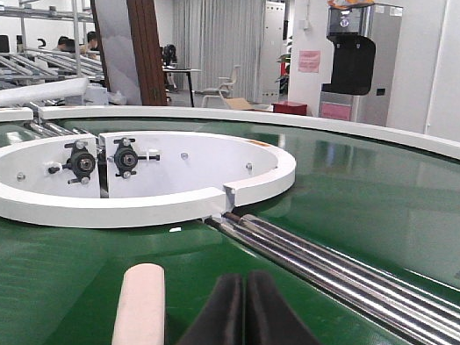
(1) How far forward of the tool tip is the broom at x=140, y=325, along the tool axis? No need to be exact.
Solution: about 17 cm
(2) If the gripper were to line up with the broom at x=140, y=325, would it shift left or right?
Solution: left
